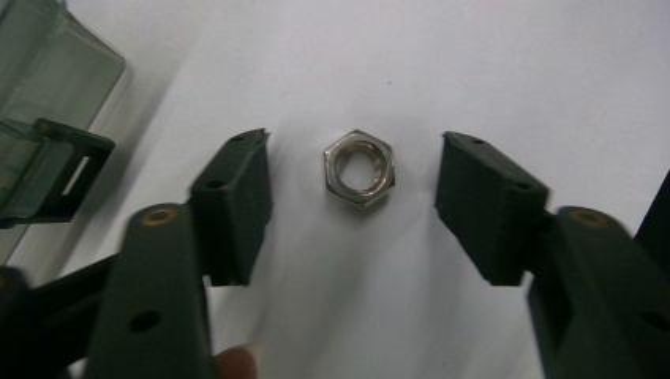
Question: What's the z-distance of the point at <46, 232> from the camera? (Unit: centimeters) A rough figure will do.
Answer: Roughly 10 centimeters.

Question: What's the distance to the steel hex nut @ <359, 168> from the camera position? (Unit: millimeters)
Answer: 112 millimeters from the camera.

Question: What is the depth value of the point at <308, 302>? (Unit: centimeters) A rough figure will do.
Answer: Looks like 11 centimeters.

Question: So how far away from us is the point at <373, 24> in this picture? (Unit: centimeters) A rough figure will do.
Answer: I'd estimate 11 centimeters.

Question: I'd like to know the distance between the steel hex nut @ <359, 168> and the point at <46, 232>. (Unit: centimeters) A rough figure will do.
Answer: approx 10 centimeters

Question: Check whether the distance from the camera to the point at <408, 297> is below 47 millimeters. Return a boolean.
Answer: false

